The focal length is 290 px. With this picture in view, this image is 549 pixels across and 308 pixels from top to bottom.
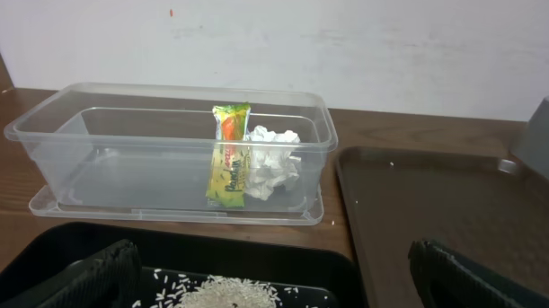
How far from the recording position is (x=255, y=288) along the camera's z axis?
0.255 m

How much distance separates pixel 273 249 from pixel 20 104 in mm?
569

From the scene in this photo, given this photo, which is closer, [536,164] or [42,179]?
[42,179]

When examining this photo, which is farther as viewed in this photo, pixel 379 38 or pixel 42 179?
pixel 379 38

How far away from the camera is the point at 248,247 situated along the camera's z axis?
0.253m

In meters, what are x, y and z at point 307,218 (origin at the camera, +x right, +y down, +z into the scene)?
(0.038, 0.073, 0.332)

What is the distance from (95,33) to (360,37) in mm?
489

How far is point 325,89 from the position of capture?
589 millimetres

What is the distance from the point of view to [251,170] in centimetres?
29.9

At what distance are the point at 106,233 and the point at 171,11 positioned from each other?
41.1cm

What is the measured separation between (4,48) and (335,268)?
2.303 ft

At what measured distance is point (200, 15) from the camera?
0.515m

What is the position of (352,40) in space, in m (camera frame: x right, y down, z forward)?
(0.145, -0.210, 0.538)

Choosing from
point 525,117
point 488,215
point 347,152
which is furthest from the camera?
point 525,117

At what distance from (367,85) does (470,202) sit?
29.5 cm

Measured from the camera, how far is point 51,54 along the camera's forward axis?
1.804 ft

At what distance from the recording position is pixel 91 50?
0.547 metres

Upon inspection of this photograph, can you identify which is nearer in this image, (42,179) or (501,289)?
(501,289)

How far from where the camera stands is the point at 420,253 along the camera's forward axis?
0.300 ft

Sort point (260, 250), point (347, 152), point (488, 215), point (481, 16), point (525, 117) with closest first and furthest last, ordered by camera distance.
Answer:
1. point (260, 250)
2. point (488, 215)
3. point (347, 152)
4. point (481, 16)
5. point (525, 117)

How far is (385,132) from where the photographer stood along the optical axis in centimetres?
53.7

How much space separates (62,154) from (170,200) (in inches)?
4.36

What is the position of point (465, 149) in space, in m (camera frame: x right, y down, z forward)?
(0.331, -0.008, 0.501)
